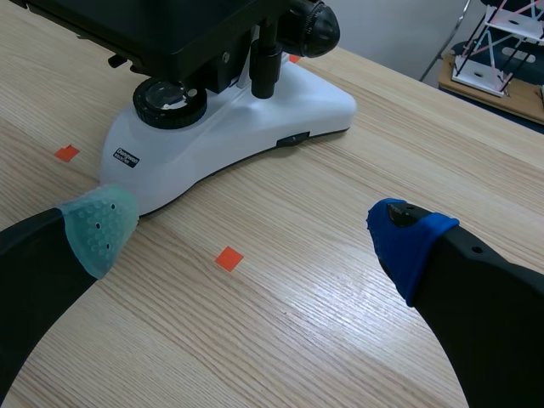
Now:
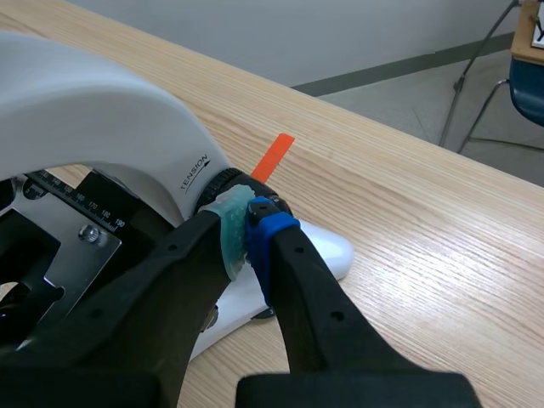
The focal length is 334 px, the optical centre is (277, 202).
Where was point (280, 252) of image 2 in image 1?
on the gripper
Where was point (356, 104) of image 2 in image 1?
hidden
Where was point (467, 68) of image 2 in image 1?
hidden
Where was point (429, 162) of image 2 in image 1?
[401, 83]
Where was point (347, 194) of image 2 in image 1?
hidden
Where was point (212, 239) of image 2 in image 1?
on the gripper
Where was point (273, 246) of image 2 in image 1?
on the gripper
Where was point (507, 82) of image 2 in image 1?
hidden
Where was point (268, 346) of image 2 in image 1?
[288, 171]
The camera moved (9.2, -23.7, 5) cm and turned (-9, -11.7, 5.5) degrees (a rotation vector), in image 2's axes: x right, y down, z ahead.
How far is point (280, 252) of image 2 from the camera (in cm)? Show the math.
Same point in image 1: it moves with the camera, so can't triangulate
Depth ~ 9.0 cm
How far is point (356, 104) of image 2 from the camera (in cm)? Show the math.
Same point in image 1: hidden, so can't triangulate
Depth ~ 160.1 cm
